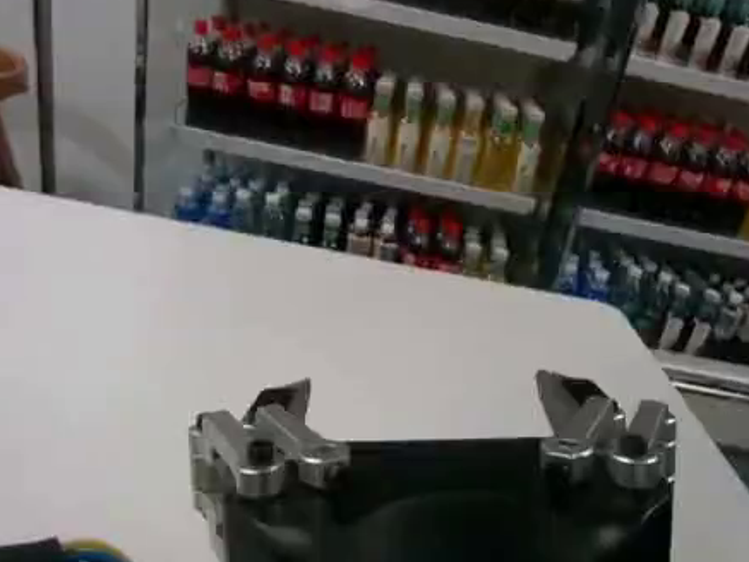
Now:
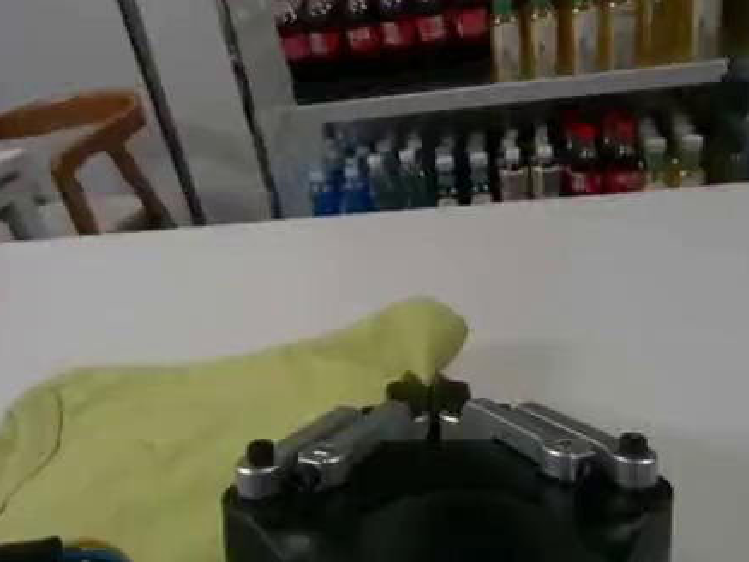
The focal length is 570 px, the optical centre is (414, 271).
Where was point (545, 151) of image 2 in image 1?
[389, 229]
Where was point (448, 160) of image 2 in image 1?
[307, 212]
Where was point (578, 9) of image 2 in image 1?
[438, 128]
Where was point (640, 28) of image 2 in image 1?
[479, 157]
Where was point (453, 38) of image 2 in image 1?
[336, 116]
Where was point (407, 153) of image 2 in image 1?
[273, 196]
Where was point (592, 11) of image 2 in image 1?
[447, 133]
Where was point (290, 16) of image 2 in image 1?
[202, 49]
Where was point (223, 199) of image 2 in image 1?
[81, 186]
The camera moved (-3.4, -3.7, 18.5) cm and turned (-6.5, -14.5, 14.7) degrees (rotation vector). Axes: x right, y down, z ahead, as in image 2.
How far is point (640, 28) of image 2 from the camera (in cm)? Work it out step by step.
Same point in image 1: (479, 157)
Lens distortion: small
Corrected for the turn = (479, 157) rotated by (6.5, 14.5, -14.7) degrees = (592, 46)
Disparity in x = 592 - 640 = -48 px
Pixels from centre = 592 - 414 = 178 px
Depth = (focal length * move right - pixels from centre * move ahead) / disparity = (570 * (-3.4) - 178 * 18.5) / (-48) = (-1938 - 3293) / (-48) = -5231 / (-48) = 109.0 cm
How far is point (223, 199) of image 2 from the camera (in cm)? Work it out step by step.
Same point in image 1: (81, 186)
Lens distortion: small
Corrected for the turn = (81, 186) rotated by (6.5, 14.5, -14.7) degrees = (231, 194)
Disparity in x = 231 - 223 = 8 px, too small to triangulate
Estimated depth ≈ 203.4 cm
